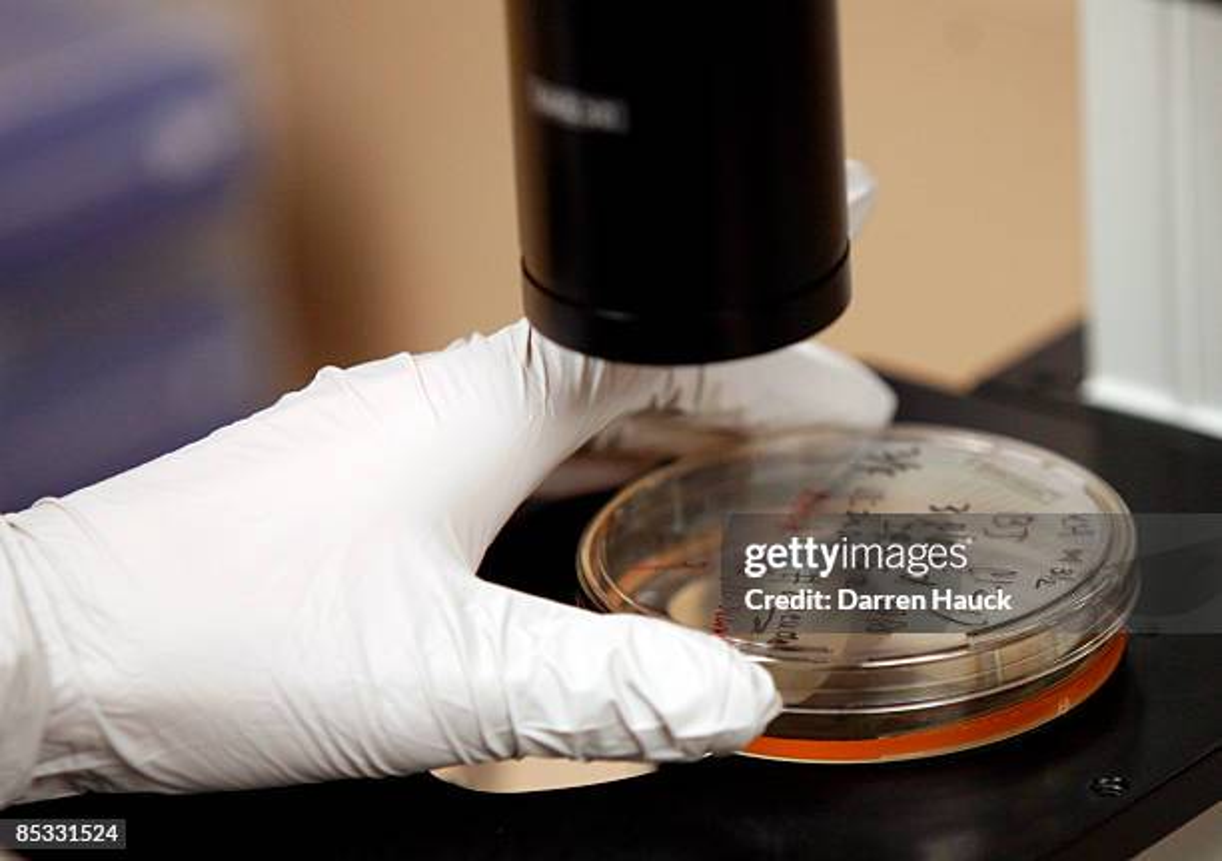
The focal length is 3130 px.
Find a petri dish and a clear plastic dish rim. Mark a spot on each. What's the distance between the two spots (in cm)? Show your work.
Petri dish: pixel (889, 648), depth ≈ 53.7 cm
Clear plastic dish rim: pixel (973, 644), depth ≈ 53.3 cm
Gap in the image plane ≈ 1.4 cm
Depth gap = 53.7 − 53.3 = 0.4 cm
Total distance = √(gap in the image plane² + depth gap²) = √(1.4² + 0.4²) = 1.5 cm
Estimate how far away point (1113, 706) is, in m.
0.54
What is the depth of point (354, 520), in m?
0.53
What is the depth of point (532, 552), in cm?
59.4
